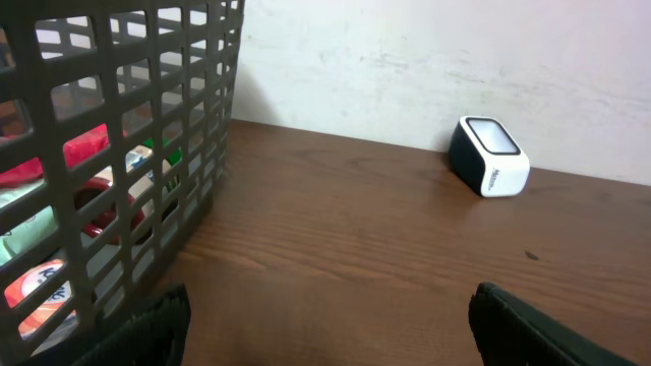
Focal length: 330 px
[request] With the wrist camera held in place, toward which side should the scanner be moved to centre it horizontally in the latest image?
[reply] Left
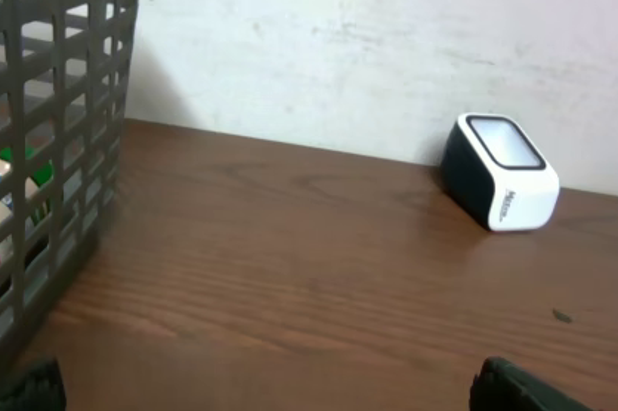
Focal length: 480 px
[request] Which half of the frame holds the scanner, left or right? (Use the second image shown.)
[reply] Right
